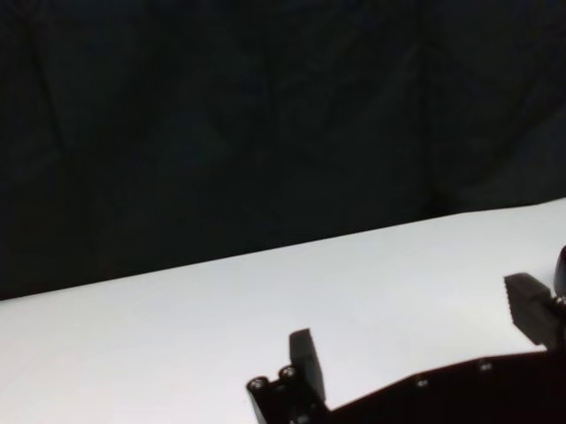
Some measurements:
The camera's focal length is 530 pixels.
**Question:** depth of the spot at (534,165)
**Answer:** About 58.8 centimetres

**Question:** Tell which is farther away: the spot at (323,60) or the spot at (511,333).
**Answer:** The spot at (323,60)

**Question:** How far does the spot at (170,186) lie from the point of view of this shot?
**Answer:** About 54.4 centimetres

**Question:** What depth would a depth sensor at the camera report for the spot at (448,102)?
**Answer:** About 57.5 centimetres

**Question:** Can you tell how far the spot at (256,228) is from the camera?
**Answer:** About 57.7 centimetres

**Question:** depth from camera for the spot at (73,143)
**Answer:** About 51.3 centimetres

